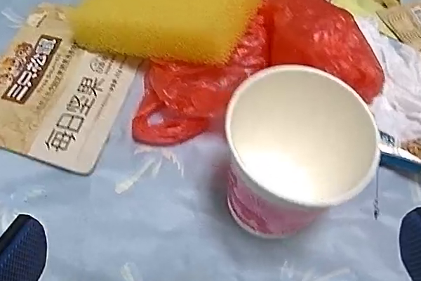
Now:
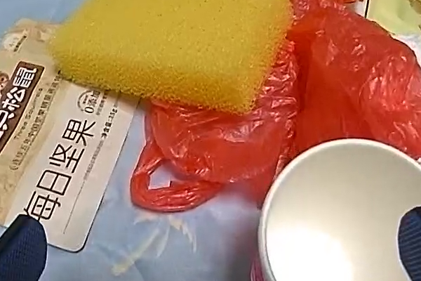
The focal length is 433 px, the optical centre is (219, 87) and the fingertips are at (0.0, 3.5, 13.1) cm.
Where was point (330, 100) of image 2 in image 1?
[288, 55]
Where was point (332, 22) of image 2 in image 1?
out of view
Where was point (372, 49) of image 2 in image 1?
[318, 13]
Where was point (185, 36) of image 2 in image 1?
[177, 9]
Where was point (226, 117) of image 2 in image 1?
[209, 70]
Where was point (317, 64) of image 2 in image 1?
[278, 27]
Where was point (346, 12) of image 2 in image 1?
out of view
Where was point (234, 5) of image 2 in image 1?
out of view
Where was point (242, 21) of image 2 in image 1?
out of view
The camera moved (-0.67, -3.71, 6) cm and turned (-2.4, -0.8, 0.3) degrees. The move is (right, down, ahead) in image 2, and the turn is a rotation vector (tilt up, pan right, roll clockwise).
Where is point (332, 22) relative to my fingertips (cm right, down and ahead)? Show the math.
Same point in image 1: out of view, so can't triangulate
Estimated depth ≈ 20.3 cm
Right of the camera ≈ 5.5 cm
Down from the camera ≈ -3.1 cm
From the fingertips = (right, down, depth) - fingertips = (5.5, -3.1, 20.3) - (0.0, 3.5, 13.1) = (5.5, -6.6, 7.2) cm
Between the fingers? no
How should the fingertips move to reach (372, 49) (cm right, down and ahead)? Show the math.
Same point in image 1: (318, 13)
Lens distortion: small
With the camera's turn undone = (318, 13) rotated by (2.4, 0.8, -0.3) degrees = (325, -7)
Parallax in y = -7 - 49 = -56 px
Pixels from centre = -7 - 87 = -94 px
Depth = (focal length × move down - pixels from centre × move ahead) / parallax = (433 × (-3.71) - (-94) × 6) / (-56) = (-1606.43 - (-564)) / (-56) = -1042.43 / (-56) = 18.6 cm
Right of the camera ≈ 6.9 cm
Down from the camera ≈ -1.7 cm
From the fingertips = (right, down, depth) - fingertips = (6.9, -1.7, 18.6) - (0.0, 3.5, 13.1) = (6.9, -5.2, 5.5) cm
Between the fingers? no
